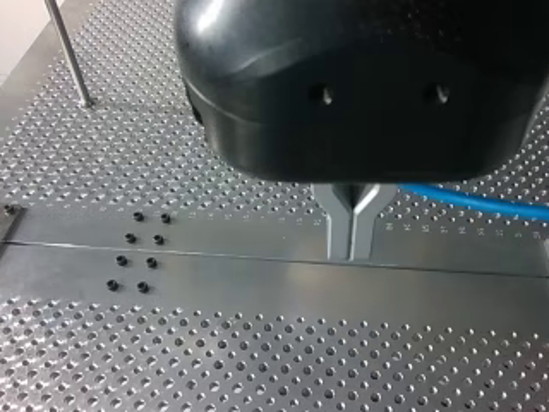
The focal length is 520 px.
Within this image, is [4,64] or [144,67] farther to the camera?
[4,64]

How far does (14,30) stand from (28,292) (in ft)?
4.969

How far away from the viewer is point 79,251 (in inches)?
22.00

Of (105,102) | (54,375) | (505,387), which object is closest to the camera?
(505,387)

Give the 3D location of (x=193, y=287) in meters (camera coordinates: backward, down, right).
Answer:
(-0.524, 0.081, -0.081)

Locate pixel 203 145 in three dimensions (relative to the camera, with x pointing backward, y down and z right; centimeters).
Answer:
(-66.9, -7.7, -8.9)

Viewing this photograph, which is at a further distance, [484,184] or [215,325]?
[484,184]

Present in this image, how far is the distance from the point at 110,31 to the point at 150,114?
0.227m

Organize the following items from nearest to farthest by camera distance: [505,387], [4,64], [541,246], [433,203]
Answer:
[505,387], [541,246], [433,203], [4,64]

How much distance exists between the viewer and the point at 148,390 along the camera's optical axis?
1.491ft

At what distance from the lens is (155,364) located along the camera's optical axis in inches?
18.53

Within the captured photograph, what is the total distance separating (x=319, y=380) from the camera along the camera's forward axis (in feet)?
1.494

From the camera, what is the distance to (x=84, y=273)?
53.9 cm

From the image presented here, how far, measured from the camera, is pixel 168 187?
2.029 feet

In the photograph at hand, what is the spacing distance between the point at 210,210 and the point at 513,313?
336mm

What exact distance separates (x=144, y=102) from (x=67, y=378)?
39.2 cm

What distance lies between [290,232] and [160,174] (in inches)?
7.07

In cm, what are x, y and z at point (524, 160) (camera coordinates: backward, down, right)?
(-63.0, -5.7, 30.9)

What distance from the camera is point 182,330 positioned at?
1.613 feet

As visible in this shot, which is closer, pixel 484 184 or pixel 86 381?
pixel 86 381

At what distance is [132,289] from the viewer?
526 mm

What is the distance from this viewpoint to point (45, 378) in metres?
0.466

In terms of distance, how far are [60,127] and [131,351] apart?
0.347 metres
